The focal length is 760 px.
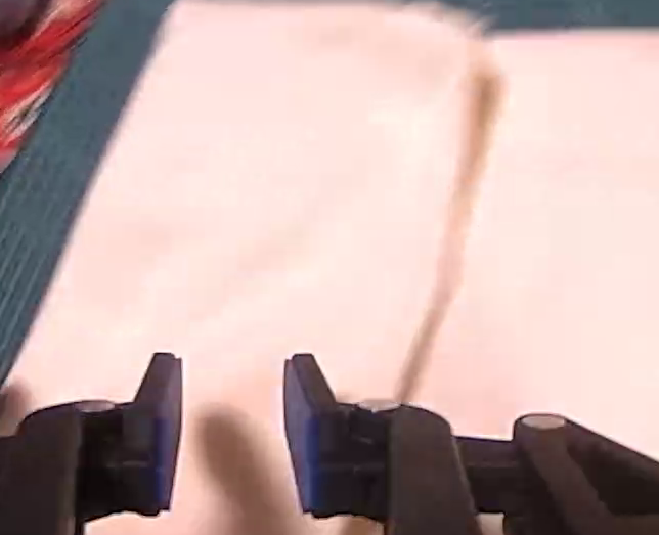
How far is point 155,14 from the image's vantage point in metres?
0.35

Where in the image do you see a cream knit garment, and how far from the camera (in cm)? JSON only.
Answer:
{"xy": [613, 235], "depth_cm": 19.5}

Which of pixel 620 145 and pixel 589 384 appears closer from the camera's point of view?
pixel 589 384

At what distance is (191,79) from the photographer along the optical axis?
260 millimetres

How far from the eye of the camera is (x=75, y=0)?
15.52 inches

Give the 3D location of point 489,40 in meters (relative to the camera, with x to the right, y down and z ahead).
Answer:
(0.057, -0.078, 0.253)

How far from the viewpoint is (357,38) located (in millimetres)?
242

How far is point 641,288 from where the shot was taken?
0.18 m

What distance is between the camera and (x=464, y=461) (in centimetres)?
9.0

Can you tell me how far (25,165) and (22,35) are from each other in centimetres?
11.7

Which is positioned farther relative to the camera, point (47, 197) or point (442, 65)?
point (47, 197)

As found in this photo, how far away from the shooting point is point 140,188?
243mm

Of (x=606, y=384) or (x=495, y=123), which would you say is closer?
(x=606, y=384)

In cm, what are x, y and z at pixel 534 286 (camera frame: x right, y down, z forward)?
(5.4, 0.6, 19.6)

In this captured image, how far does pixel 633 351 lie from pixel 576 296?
0.02 m

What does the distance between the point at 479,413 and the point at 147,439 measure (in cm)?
10.8

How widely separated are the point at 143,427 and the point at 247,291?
0.12 meters

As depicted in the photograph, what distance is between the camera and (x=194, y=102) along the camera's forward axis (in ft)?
0.83
